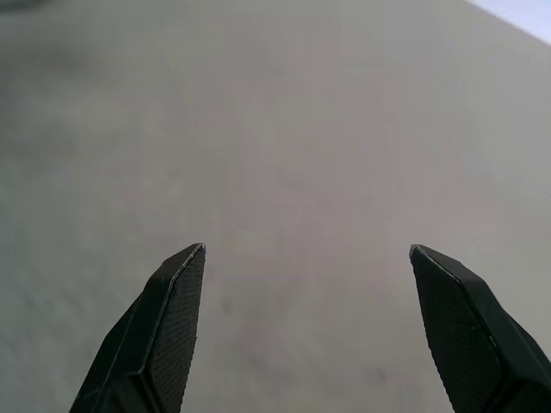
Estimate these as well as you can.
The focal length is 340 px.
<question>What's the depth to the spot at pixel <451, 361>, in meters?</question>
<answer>0.079 meters</answer>
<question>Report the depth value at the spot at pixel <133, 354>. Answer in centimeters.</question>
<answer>6.4 centimeters</answer>
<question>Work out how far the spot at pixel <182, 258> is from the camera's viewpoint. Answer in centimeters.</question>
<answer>9.3 centimeters</answer>
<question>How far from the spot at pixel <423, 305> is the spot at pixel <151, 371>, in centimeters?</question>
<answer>7.5 centimeters</answer>
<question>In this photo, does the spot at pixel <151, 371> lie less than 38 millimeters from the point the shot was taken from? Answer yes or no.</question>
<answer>No</answer>
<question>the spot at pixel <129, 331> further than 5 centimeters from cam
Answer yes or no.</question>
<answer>Yes</answer>
